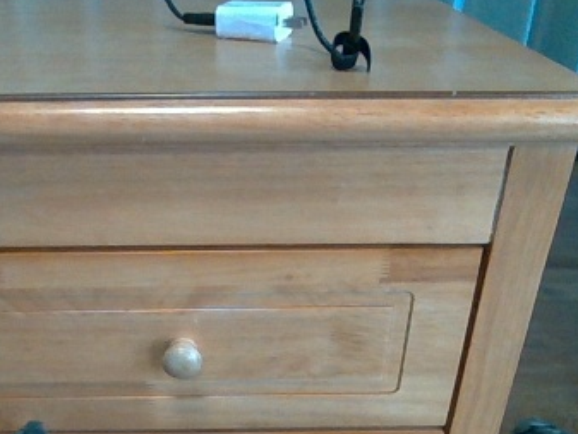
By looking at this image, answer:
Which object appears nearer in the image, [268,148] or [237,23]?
[268,148]

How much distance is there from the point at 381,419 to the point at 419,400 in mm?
30

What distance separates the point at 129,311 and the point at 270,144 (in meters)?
0.138

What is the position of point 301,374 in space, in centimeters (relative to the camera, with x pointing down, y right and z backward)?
(10.6, 0.8, -45.3)

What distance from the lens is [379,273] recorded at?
1.392ft

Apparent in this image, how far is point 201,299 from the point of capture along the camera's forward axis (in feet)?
1.375

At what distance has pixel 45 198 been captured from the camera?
1.238 feet

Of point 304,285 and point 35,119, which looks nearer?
point 35,119

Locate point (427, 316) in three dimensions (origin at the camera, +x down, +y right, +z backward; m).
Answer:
(0.064, 0.088, -0.442)

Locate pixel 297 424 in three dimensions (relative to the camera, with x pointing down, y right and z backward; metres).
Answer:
(0.146, 0.006, -0.473)

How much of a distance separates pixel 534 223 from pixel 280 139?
164 millimetres

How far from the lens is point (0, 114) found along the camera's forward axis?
34.4 centimetres

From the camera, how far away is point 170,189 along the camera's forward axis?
1.257ft

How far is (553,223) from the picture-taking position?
42.2 cm

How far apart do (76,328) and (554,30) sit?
1.407 meters

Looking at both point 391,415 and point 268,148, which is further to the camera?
point 391,415

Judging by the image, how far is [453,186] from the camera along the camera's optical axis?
1.317 feet

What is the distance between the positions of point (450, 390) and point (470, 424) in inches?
1.48

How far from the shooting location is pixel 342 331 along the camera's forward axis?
441 millimetres

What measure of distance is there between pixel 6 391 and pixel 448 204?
1.014 feet

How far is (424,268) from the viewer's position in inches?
16.76
